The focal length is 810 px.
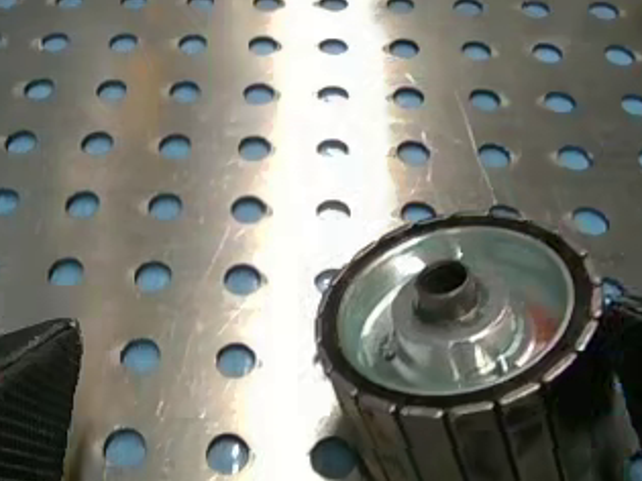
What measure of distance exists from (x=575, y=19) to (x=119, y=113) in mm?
104

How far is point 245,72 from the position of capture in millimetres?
169

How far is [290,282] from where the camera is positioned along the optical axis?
13.7cm

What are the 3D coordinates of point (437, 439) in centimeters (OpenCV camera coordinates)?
(1.4, 2.3, 9.5)

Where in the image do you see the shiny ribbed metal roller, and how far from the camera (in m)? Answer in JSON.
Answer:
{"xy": [459, 384], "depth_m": 0.096}

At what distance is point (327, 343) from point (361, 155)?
0.061 m

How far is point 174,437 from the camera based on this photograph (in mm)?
117

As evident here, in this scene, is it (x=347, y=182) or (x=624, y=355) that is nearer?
(x=624, y=355)

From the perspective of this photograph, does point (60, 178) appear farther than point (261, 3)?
No

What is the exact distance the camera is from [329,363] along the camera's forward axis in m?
0.101

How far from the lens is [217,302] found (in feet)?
0.439

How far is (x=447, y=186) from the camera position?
0.494 feet

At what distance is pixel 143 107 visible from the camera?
6.38 inches

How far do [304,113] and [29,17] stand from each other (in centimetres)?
7.1

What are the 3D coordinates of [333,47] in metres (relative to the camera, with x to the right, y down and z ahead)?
(0.003, -0.043, 0.176)

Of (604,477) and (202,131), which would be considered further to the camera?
(202,131)

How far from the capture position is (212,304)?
0.438ft

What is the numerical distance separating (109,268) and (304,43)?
0.071 meters
